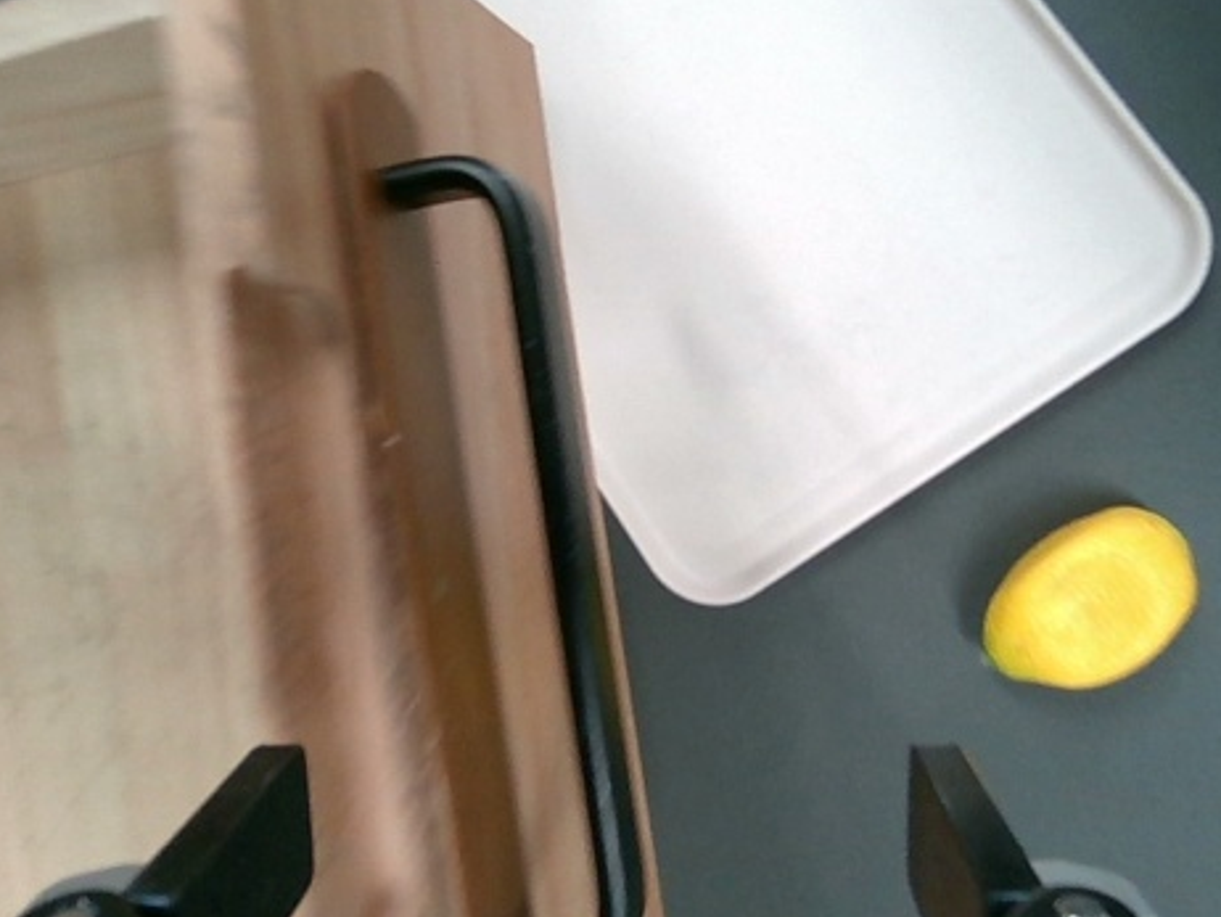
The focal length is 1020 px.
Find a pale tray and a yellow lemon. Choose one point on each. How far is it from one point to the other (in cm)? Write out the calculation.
Pale tray: at (862, 178), depth ~ 43.6 cm
Yellow lemon: at (1090, 595), depth ~ 37.8 cm
Offset across the image ~ 18.4 cm
Depth offset = 43.6 - 37.8 = 5.8 cm
Straight-line distance = sqrt(offset across the image**2 + depth offset**2) = sqrt(18.4**2 + 5.8**2) = 19.3 cm
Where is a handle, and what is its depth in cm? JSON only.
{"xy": [561, 574], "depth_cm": 19.2}
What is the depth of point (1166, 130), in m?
0.400
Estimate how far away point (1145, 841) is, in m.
0.414
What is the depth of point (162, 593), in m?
0.298
